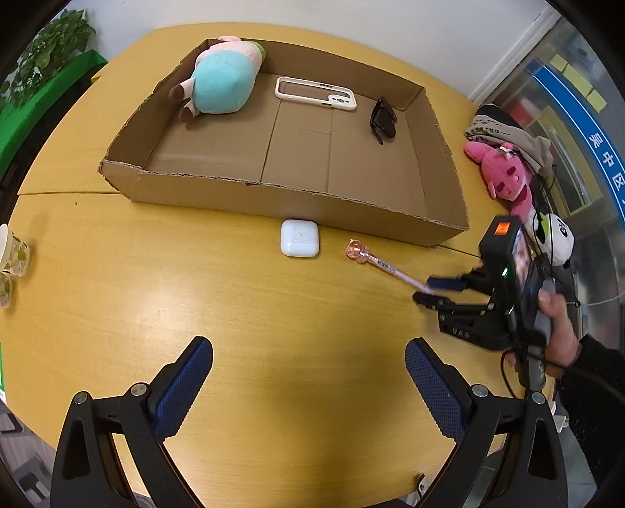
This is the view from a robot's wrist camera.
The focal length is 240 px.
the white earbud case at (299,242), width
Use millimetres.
42 mm
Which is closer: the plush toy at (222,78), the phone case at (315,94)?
The plush toy
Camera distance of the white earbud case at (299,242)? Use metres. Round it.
0.25 m
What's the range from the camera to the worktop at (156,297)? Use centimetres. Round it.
21 cm
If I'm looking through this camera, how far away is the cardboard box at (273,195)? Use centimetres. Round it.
21 cm
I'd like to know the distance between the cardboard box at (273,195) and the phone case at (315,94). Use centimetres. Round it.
29 cm
